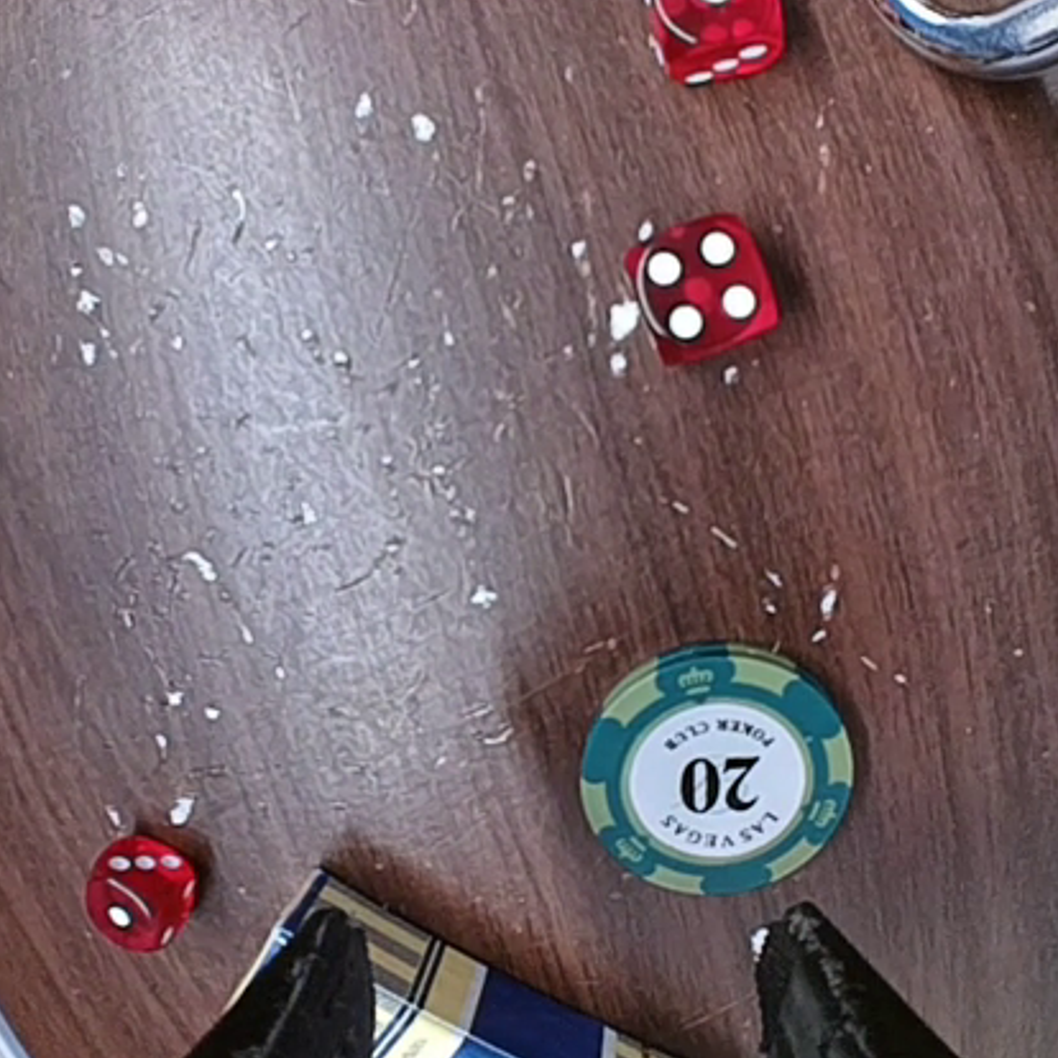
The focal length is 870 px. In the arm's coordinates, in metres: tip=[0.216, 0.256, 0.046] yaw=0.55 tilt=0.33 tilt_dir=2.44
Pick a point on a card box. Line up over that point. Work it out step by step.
Card box: at (486, 1041)
Where the gripper would land: (584, 832)
Offset right in the picture ≈ -0.015 m
Offset up in the picture ≈ -0.036 m
Picture right, in the arm's axes = (cos(yaw), sin(yaw)) = (cos(0.55), sin(0.55)) = (0.853, 0.523)
Picture up, in the arm's axes = (-sin(yaw), cos(yaw)) = (-0.523, 0.853)
Move = offset right × picture right + offset up × picture up = -0.015 × (0.853, 0.523) + (-0.036) × (-0.523, 0.853) = (0.006, -0.039) m
Target = tip + move = (0.216, 0.256) + (0.006, -0.039) = (0.222, 0.217) m
Length of the move = √(0.006² + (-0.039)²) = 0.039 m
Lined up to begin with (within 0.02 m)? 0.039 ≥ 0.02, so no
